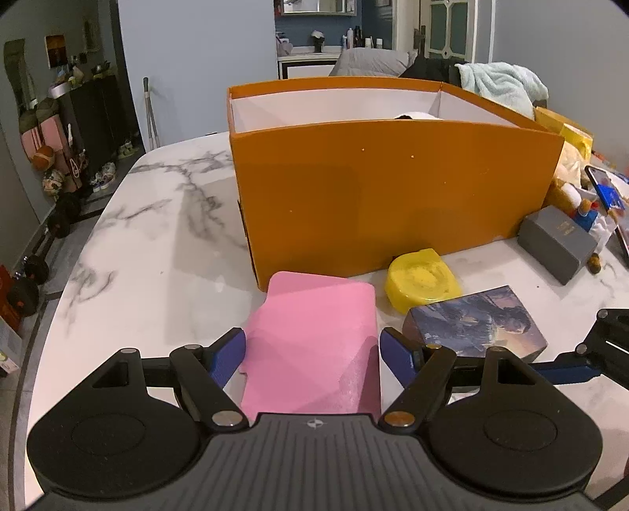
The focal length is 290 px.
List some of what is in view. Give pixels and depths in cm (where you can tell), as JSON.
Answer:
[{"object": "orange box", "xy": [394, 196], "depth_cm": 18.0}, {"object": "phone", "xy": [607, 196]}, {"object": "grey box", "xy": [556, 241], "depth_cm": 20.3}, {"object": "pink foam block", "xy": [314, 334], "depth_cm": 15.1}, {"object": "picture box", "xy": [475, 322], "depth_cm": 16.0}]

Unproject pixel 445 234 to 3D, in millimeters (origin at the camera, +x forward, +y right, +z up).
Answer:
(219, 104, 23)

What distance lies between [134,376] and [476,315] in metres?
0.18

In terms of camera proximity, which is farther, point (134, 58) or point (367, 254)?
point (134, 58)

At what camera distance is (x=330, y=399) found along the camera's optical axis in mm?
115

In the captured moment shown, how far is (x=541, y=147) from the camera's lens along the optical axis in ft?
0.60

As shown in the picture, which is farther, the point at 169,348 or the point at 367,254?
the point at 367,254

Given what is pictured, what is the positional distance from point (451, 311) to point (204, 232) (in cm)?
22.7

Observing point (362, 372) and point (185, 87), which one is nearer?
point (362, 372)

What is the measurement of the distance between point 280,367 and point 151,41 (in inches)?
74.81

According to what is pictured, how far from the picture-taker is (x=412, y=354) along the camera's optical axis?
106mm

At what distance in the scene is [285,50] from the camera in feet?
5.41

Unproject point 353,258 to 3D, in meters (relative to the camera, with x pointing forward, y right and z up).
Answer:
(0.208, 0.027, 0.004)

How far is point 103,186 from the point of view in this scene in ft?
6.79

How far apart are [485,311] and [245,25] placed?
1.85 metres

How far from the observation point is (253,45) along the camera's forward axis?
134.6 cm

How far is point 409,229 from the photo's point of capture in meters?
0.20

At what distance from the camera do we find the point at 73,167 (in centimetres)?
176.6
